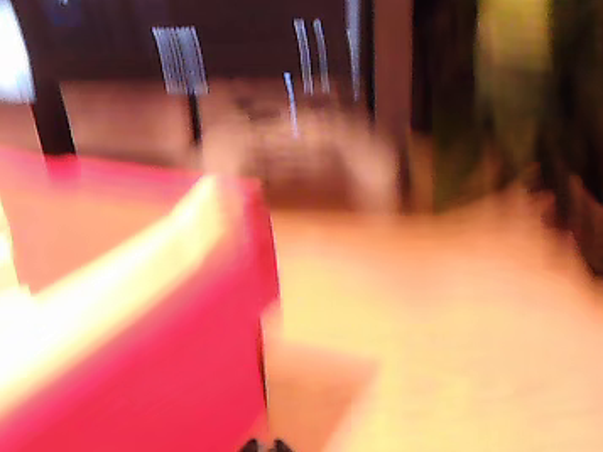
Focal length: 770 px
[request] Give me the range from the camera to the point at (255,27). Report lengths in cm. A rough figure will do.
[reply] 44 centimeters
[request] What's the range from the camera to the point at (600,81) (cm)? A rough figure will do.
[reply] 42 centimeters
[request] So which is further, the point at (19,301) or the point at (441,382)?
[reply] The point at (441,382)
[request] Give the 3D distance separating the point at (92,152) and the point at (164,230). Report lengths in cm. A rough figure will do.
[reply] 40 centimeters
